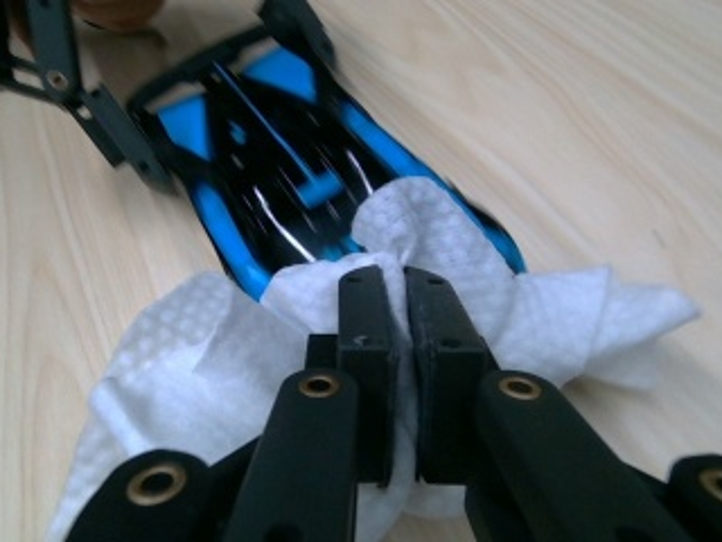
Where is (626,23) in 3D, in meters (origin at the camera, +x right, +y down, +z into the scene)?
(0.105, -0.098, 0.198)

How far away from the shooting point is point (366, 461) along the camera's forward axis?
0.253 feet

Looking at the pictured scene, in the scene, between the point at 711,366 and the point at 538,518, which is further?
the point at 711,366

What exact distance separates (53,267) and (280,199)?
0.298ft

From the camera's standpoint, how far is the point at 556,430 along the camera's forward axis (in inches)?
2.41

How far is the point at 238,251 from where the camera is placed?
13.3cm

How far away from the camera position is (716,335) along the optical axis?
0.13 metres

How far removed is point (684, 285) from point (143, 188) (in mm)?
182

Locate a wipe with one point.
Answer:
[204, 364]

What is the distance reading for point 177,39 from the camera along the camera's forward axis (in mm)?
240

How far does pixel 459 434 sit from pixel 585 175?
0.383 feet

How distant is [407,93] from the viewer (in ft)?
0.64

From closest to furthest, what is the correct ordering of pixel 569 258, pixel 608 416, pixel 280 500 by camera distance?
pixel 280 500
pixel 608 416
pixel 569 258

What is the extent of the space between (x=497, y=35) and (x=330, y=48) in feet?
0.24

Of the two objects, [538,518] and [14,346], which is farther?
[14,346]

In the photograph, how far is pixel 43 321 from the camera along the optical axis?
0.16 m

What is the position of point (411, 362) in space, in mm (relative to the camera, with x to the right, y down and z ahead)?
(9, 16, 88)

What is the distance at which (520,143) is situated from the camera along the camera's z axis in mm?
172
